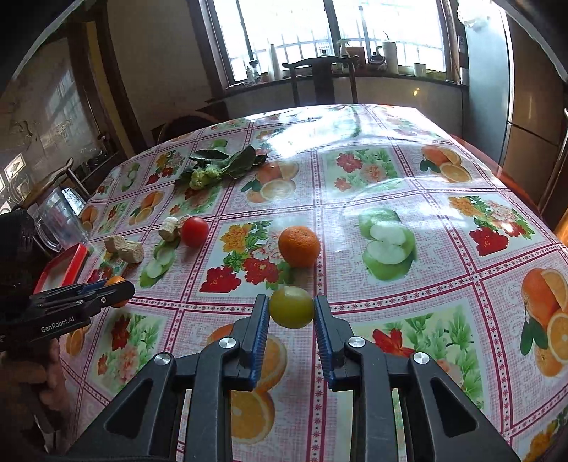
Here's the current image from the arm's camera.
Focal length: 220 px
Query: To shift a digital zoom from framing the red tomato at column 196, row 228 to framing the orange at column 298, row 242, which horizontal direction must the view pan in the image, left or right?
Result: right
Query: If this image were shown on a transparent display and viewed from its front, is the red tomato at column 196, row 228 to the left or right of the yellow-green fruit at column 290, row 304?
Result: left
